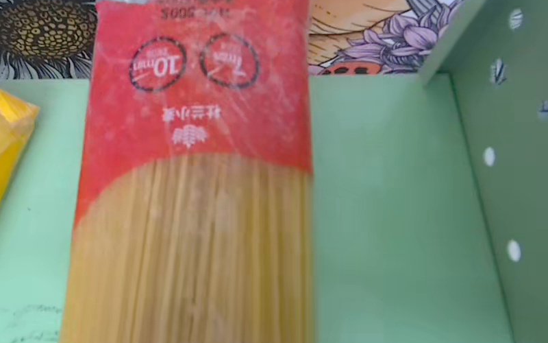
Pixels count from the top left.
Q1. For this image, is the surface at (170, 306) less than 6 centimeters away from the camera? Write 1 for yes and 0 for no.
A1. 0

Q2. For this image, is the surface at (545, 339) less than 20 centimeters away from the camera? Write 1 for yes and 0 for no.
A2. 1

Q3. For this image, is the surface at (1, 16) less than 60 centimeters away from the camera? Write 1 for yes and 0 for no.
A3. 1

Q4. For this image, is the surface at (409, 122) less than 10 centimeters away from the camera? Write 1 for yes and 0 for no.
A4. 0

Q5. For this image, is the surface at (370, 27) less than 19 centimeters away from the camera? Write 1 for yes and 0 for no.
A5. 0

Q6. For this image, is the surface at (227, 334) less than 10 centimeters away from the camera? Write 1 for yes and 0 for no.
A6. 0

